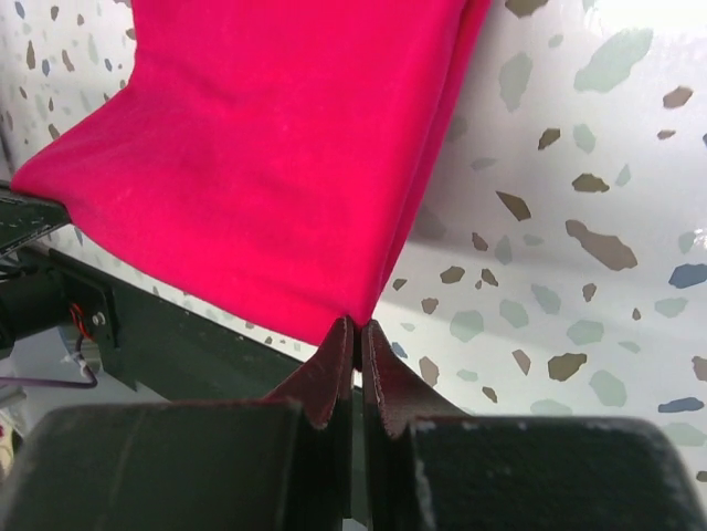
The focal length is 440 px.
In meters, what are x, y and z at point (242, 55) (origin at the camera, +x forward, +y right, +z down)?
(0.245, -0.068, -0.123)

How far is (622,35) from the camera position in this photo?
155mm

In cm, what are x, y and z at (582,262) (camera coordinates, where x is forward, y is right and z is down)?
(18.6, 9.5, -0.4)

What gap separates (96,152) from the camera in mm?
238

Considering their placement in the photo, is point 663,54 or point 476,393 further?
point 476,393

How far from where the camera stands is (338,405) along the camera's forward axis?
2.92 inches

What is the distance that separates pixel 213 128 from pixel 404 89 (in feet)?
0.427

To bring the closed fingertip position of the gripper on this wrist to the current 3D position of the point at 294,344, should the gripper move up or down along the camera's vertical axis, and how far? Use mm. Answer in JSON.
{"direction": "down", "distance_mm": 33}

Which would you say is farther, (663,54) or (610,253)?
(610,253)

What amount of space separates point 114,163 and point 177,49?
0.296 feet

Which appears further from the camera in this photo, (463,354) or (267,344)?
(267,344)

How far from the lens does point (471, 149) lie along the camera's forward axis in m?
0.198

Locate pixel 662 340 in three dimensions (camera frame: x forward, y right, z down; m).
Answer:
(0.178, 0.124, 0.028)

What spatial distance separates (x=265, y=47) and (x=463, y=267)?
0.522 feet

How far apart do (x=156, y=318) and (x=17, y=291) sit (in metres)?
0.162

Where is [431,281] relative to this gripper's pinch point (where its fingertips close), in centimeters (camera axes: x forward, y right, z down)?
(8.1, 3.8, -1.3)

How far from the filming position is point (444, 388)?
247 millimetres

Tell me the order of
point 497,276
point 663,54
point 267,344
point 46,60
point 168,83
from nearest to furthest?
point 663,54 → point 497,276 → point 168,83 → point 267,344 → point 46,60

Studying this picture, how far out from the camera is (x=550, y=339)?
0.204 meters

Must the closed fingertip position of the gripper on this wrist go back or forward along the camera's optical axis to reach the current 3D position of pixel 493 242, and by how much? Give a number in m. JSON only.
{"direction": "forward", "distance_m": 0.056}

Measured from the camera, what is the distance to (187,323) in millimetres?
374

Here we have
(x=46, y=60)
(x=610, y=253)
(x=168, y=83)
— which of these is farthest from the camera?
(x=46, y=60)

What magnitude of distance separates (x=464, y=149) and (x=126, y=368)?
0.425 m

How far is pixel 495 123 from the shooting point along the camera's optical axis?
0.188 metres

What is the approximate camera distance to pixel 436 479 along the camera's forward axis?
30 mm

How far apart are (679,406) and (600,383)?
3.0cm

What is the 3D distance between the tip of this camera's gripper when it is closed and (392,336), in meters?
0.110
